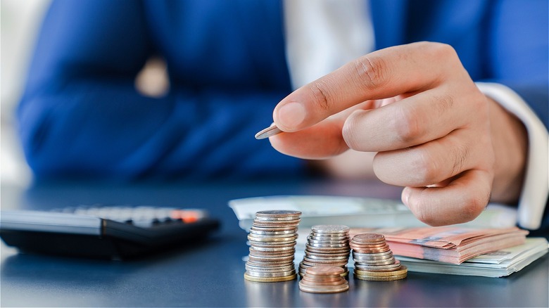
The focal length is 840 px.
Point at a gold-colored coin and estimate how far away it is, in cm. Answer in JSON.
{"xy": [269, 278], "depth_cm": 36.5}
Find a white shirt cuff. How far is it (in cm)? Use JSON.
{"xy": [534, 155], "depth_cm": 51.2}
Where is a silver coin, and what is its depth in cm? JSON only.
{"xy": [270, 273], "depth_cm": 36.7}
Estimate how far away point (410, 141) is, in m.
0.41
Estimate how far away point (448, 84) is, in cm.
43.1
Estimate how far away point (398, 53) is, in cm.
42.5
